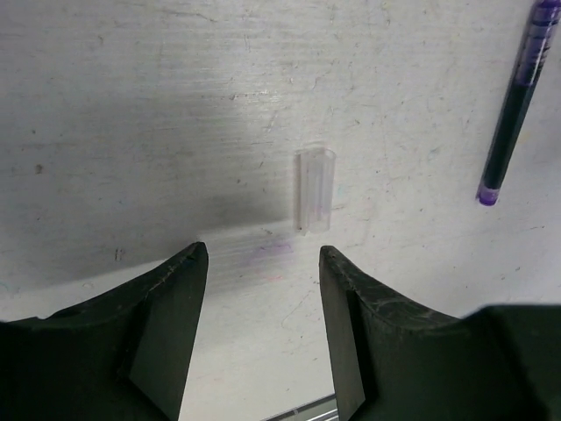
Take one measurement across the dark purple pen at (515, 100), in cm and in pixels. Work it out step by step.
Actual size ≈ 1.1 cm
Edges: (505, 97), (528, 104)
Apparent size = √((528 − 505)² + (104 − 97)²) = 24 px
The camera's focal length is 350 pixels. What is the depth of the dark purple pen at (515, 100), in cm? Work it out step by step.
Depth = focal length × actual size / apparent size = 350 × 1.1 / 24 = 16.0 cm
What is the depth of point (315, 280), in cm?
20.1
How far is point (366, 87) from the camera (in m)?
0.14
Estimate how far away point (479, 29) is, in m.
0.14
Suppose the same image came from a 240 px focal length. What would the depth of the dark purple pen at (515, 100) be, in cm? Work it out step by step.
Depth = focal length × actual size / apparent size = 240 × 1.1 / 24 = 11.0 cm
